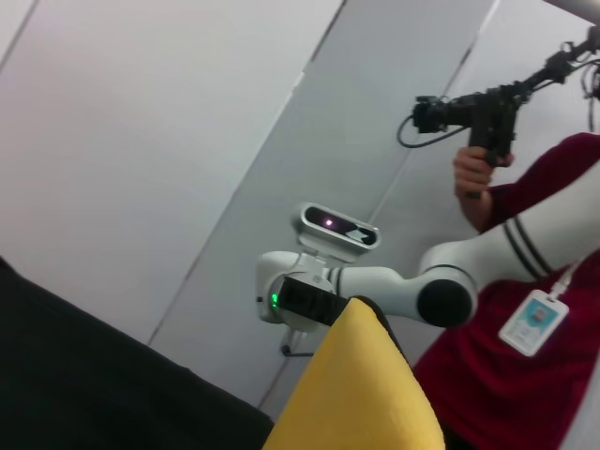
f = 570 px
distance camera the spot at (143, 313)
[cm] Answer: About 91.4 cm
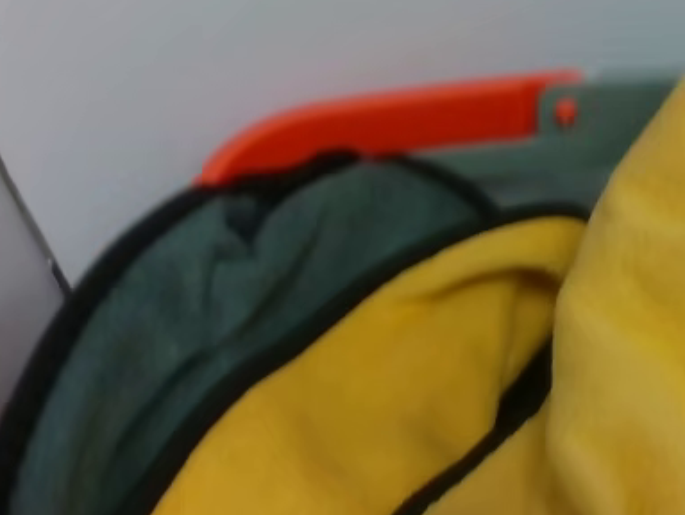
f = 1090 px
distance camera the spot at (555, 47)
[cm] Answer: About 51.0 cm
